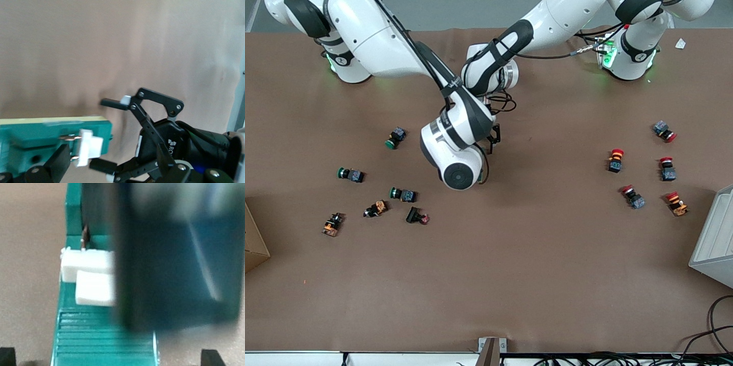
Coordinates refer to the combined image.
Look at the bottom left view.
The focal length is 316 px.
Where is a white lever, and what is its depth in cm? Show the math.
Position in the image: (88, 278)
Edge pixels: (94, 305), (96, 273)
Size in pixels = sqrt((96 - 94)^2 + (305 - 273)^2) = 32 px
True size: about 1.3 cm
Distance = focal length * true size / size in pixels = 316 * 1.3 / 32 = 12.8 cm
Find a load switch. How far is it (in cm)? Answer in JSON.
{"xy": [104, 331], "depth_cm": 13.0}
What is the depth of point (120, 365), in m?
0.123
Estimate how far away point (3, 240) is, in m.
0.198
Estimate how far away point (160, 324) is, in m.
0.096
